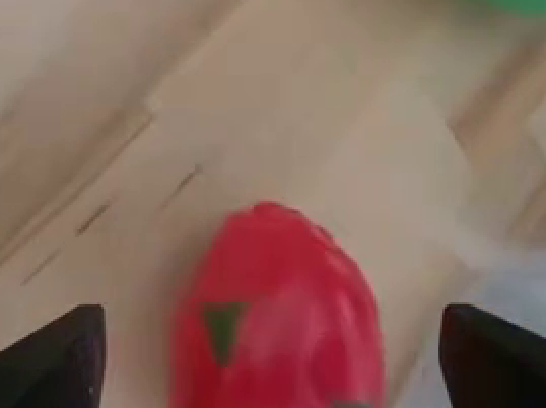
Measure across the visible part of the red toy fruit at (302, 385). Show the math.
Actual size ≈ 4.1 cm
Edges: (173, 385), (382, 385)
Size in pixels = 382 - 173 = 209 px
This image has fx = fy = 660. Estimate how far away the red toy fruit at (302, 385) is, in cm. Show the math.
Distance from the camera = focal length * actual size / size in pixels = 660 * 4.1 / 209 = 12.9 cm
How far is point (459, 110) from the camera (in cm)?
19.5
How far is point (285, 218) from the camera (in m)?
0.147
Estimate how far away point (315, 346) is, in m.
0.123
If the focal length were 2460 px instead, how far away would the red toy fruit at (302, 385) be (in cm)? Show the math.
Distance from the camera = focal length * actual size / size in pixels = 2460 * 4.1 / 209 = 48.3 cm
